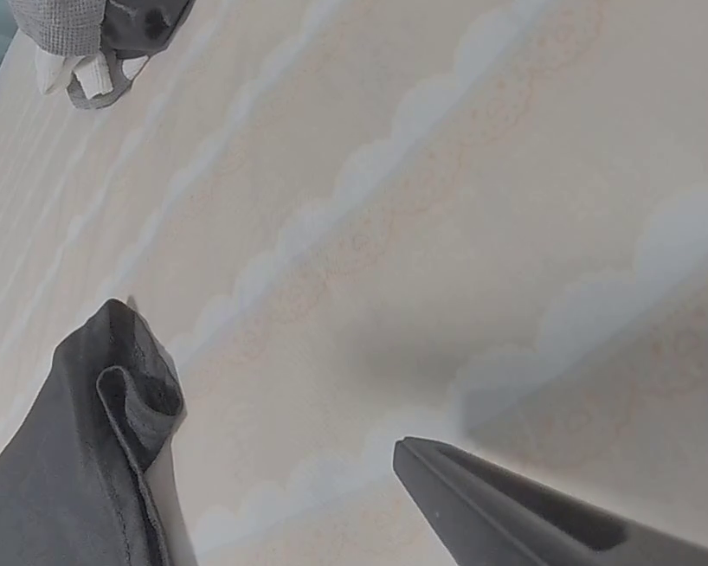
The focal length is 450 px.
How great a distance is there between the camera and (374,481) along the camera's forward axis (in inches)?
5.15

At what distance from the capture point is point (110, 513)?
17.2cm

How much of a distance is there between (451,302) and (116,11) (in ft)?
0.855

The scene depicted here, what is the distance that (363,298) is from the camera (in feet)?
0.476

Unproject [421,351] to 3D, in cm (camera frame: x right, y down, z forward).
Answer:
(1.9, 1.9, 13.1)

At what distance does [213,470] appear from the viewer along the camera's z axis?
0.166 m

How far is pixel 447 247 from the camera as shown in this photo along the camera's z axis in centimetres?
13.2

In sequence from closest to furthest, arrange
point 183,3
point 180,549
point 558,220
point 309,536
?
point 558,220, point 309,536, point 180,549, point 183,3

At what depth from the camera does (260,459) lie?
155 millimetres

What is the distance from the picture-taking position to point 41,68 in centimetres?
25.8

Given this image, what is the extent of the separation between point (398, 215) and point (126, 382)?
0.474 feet

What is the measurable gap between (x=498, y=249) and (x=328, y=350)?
2.37 inches

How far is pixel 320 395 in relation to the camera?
0.147 m

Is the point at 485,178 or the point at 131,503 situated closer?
the point at 485,178

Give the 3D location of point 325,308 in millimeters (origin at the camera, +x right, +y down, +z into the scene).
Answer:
(-9, 8, 152)

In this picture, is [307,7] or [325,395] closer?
[325,395]

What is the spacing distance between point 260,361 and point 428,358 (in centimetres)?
6.5

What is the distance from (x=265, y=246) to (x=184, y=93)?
0.123m

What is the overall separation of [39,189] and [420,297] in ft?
1.367

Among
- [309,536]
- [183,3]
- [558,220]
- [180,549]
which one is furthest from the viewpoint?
[183,3]

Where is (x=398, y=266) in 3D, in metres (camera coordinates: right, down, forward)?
(0.013, -0.005, 0.140)

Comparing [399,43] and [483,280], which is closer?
[483,280]

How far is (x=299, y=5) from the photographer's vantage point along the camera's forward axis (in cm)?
18.4
